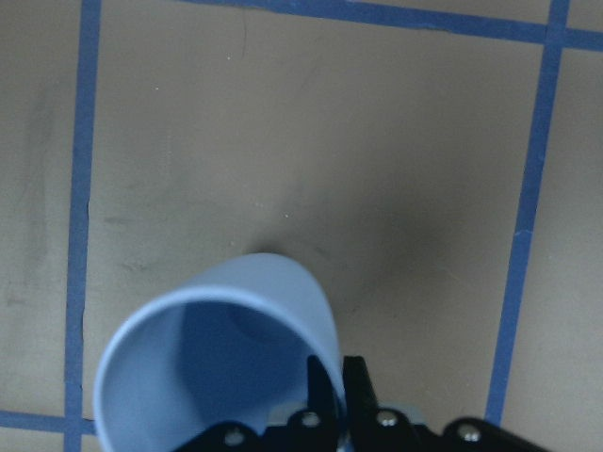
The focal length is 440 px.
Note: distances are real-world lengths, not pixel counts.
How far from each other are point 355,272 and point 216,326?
3.06 inches

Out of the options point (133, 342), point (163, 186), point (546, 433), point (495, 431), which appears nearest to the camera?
point (495, 431)

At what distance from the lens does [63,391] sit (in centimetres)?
24.1

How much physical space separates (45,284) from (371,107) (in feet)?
0.644

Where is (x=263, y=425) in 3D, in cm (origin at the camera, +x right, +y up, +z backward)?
(-1.6, -8.2, -18.2)

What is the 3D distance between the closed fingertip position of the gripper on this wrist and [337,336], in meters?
0.078

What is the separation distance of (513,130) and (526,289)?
0.281 feet

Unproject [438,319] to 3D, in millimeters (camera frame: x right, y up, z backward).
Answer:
(74, -50, -239)

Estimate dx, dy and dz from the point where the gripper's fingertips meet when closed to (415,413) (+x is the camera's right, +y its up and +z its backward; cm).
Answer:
(2.2, 0.2, 2.9)

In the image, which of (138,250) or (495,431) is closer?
(495,431)

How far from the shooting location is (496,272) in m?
0.236

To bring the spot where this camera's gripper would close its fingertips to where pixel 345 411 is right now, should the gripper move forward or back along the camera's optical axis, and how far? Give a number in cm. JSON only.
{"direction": "back", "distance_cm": 3.1}

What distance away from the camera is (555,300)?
0.781 ft

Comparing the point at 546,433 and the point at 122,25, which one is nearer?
the point at 122,25

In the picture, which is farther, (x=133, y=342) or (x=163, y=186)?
(x=163, y=186)

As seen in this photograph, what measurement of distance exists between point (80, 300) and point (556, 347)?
261 millimetres

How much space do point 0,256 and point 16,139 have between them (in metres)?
0.063

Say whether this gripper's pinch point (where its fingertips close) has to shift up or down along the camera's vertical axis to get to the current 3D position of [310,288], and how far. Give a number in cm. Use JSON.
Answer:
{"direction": "up", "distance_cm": 2.9}

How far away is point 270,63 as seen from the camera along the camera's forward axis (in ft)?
0.724

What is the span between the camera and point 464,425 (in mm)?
107

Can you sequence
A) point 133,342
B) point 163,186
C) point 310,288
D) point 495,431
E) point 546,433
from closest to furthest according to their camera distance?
point 495,431 < point 133,342 < point 310,288 < point 163,186 < point 546,433

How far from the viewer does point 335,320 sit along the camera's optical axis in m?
0.237

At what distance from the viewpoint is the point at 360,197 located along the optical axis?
0.230 m

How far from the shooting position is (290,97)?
8.77 inches

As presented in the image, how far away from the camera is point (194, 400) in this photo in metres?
0.182

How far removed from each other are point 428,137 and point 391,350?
0.117m

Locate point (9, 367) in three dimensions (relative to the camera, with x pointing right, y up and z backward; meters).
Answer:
(-0.161, -0.077, -0.239)
